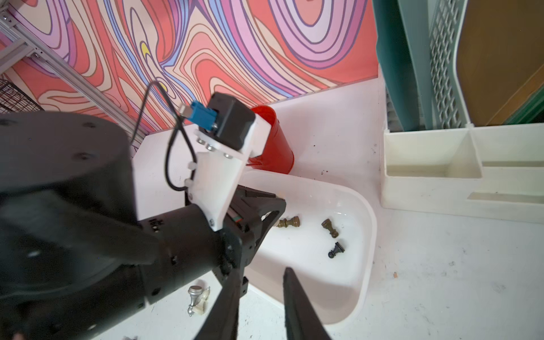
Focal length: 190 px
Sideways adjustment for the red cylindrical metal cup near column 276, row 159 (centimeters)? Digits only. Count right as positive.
2.4
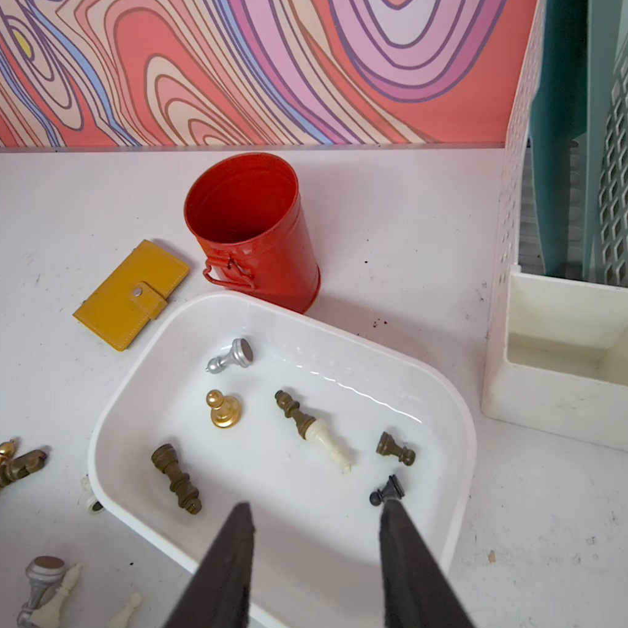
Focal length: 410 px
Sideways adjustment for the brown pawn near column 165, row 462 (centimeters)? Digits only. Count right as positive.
-12.4
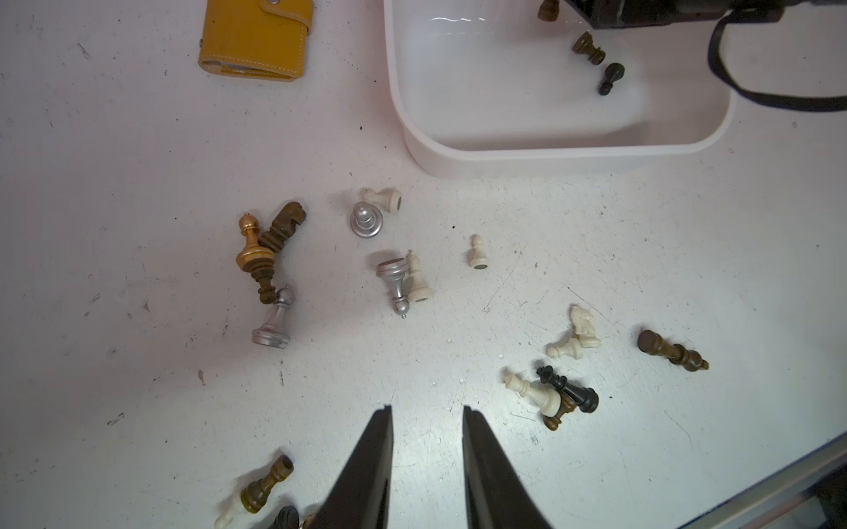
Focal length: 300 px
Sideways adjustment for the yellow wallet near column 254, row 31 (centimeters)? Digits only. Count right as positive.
-13.3
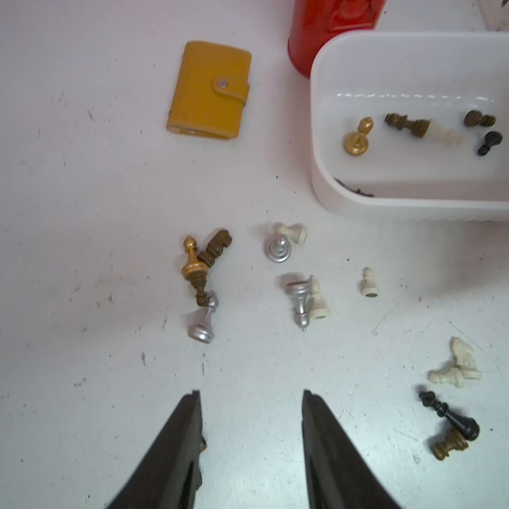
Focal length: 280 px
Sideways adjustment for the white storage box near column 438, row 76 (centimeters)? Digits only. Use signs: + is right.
19.9
